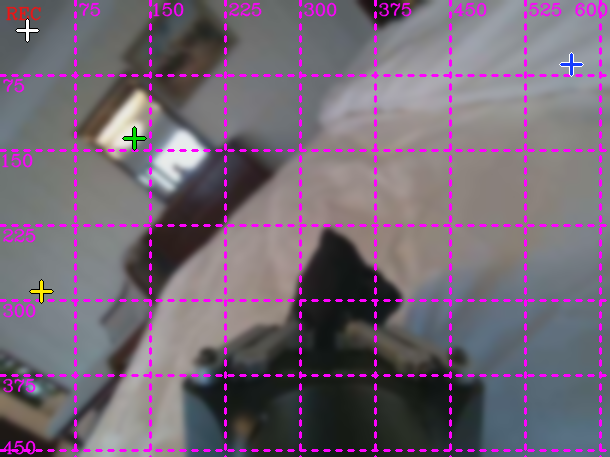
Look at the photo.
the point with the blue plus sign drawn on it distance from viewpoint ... 0.36 m
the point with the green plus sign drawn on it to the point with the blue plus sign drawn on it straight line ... 3.53 m
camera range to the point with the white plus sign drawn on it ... 2.76 m
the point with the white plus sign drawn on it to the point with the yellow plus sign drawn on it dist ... 2.36 m
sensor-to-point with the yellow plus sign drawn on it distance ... 3.69 m
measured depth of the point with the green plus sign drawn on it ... 3.34 m
